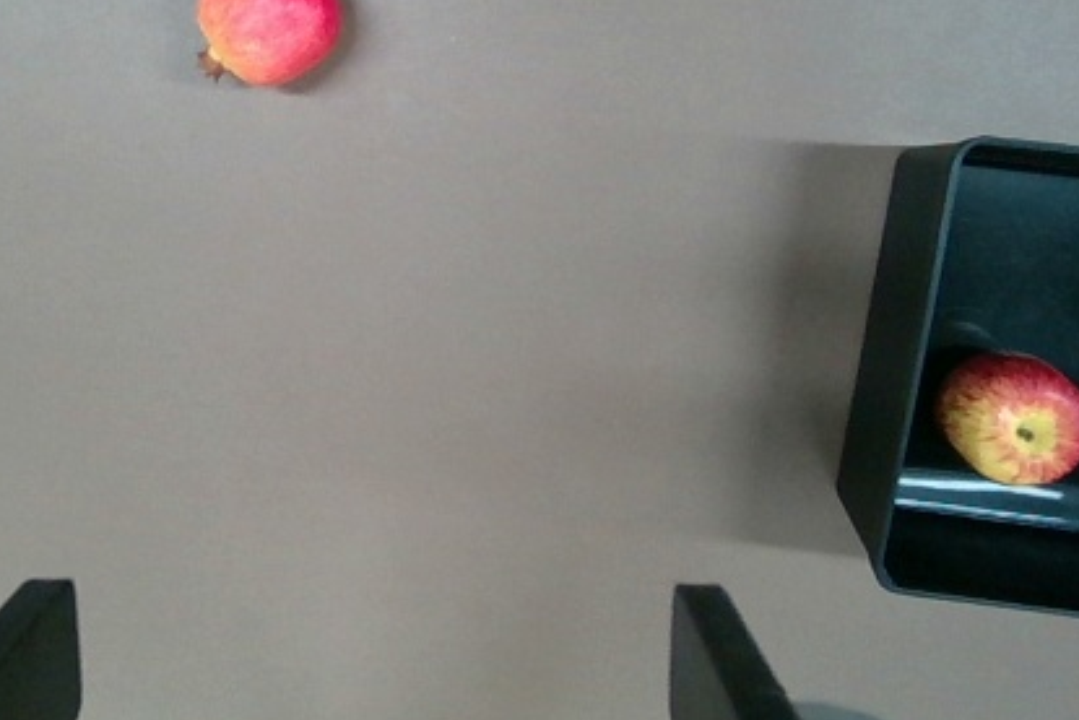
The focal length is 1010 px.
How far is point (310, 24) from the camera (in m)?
0.554
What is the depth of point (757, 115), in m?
0.596
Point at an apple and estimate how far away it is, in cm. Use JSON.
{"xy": [1012, 419], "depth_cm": 54.5}
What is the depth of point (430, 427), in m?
0.643
